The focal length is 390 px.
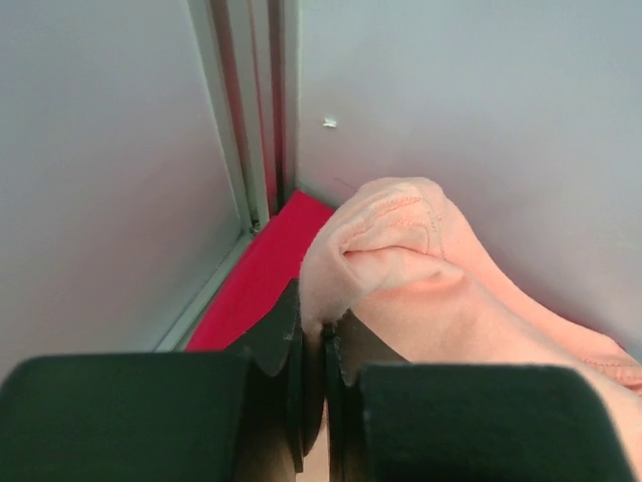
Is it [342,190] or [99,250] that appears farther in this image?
[342,190]

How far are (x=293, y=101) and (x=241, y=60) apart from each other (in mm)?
42

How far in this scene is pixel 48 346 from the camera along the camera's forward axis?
15.7 cm

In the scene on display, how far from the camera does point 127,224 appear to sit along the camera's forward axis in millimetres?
166

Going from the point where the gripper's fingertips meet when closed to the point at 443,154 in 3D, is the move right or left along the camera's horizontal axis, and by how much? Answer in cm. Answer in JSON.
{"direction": "right", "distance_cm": 5.9}

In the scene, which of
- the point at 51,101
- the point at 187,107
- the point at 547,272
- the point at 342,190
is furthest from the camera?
the point at 342,190

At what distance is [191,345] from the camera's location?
0.222 meters

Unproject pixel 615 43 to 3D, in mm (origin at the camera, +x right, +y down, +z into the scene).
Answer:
(85, -59, 113)

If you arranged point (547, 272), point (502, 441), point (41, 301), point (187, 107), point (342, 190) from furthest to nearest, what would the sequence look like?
1. point (342, 190)
2. point (547, 272)
3. point (187, 107)
4. point (41, 301)
5. point (502, 441)

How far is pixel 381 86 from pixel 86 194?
0.124m

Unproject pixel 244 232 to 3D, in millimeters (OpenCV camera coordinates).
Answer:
(-55, -9, 277)

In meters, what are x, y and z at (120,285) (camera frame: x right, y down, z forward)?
(-0.095, 0.019, 0.182)

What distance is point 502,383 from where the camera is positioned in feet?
0.108

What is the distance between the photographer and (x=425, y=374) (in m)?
0.034

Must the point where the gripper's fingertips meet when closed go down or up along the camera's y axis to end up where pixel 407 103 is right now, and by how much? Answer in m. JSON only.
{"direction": "up", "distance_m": 0.080}

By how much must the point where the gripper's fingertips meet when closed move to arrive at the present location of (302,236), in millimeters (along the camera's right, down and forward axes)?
(-11, -25, 104)

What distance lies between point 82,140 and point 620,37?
16.4 cm

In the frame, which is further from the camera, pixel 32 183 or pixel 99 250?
pixel 99 250

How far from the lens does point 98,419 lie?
31 millimetres

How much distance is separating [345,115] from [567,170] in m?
0.101

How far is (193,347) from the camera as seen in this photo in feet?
0.725

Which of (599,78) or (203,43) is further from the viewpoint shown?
(203,43)

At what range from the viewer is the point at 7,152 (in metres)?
0.104

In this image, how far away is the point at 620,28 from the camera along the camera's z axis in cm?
11.0

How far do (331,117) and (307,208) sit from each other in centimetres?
7.6

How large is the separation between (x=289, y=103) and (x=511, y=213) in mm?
123

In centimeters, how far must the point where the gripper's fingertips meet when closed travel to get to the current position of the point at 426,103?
9.2
